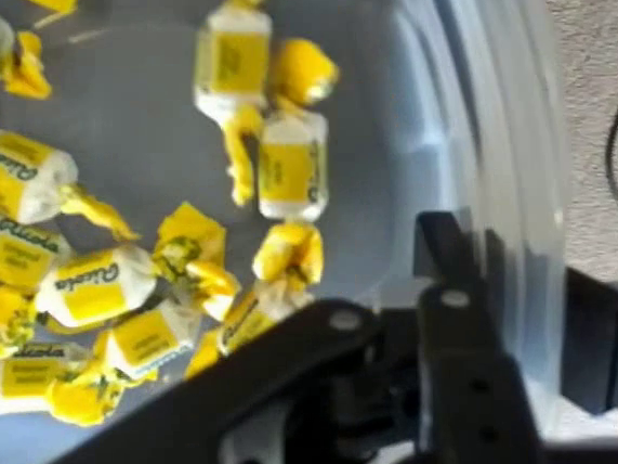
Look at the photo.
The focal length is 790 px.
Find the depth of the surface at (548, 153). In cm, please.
Around 14.1 cm.
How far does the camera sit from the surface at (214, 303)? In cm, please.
Approximately 19.2 cm.
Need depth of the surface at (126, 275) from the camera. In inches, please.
About 7.3 in from the camera.
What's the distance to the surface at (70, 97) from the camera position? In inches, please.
I'd say 7.5 in.
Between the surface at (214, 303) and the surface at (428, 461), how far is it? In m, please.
About 0.105 m.
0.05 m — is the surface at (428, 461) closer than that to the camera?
no
